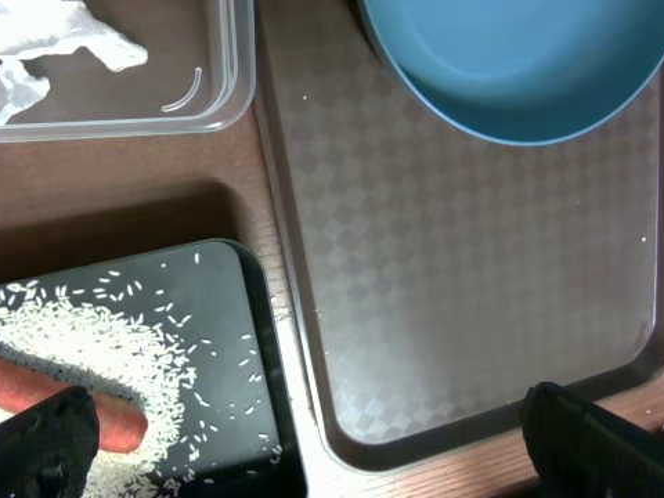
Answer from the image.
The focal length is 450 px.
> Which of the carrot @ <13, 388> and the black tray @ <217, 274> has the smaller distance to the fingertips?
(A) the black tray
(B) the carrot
A
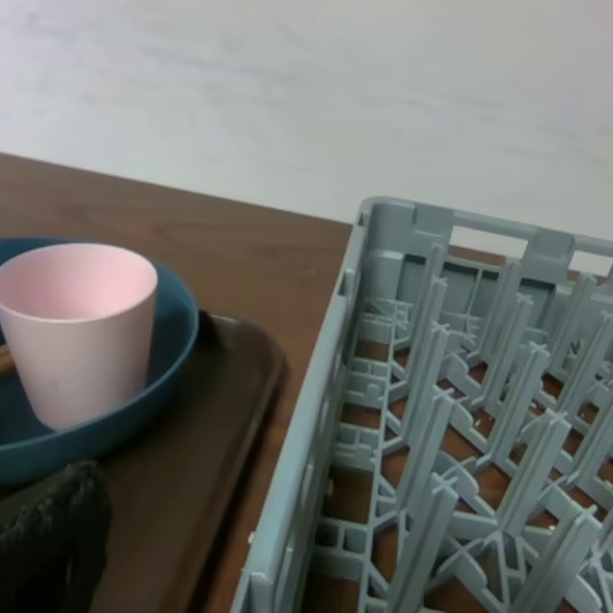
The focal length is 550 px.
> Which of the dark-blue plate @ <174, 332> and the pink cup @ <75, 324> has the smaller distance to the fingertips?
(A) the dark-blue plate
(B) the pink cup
B
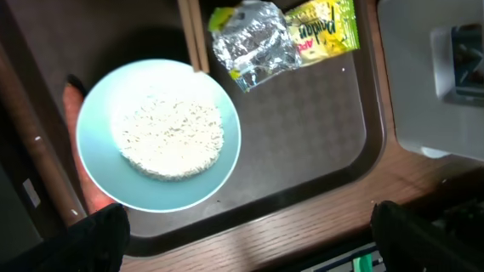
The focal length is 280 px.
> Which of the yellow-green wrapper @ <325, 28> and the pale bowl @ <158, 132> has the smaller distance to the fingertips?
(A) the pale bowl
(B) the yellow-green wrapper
A
